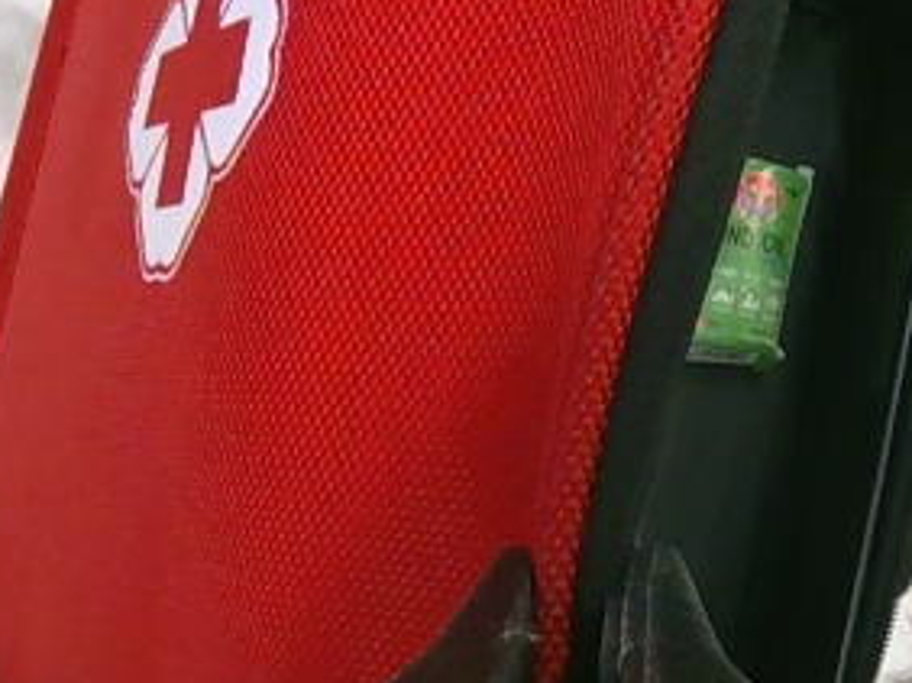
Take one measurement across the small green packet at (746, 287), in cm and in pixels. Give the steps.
Actual size ~ 5.9 cm
Opposite edges: (732, 364), (769, 163)
Size in the image = sqrt((769 - 732)**2 + (364 - 163)**2) = 204 px
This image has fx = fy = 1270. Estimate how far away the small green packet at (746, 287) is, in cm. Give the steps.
Distance = focal length * actual size / size in the image = 1270 * 5.9 / 204 = 36.7 cm
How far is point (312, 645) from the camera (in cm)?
16.5
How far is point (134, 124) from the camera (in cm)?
22.8
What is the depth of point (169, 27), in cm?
22.0
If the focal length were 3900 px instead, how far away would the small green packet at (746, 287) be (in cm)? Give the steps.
Distance = focal length * actual size / size in the image = 3900 * 5.9 / 204 = 112.8 cm
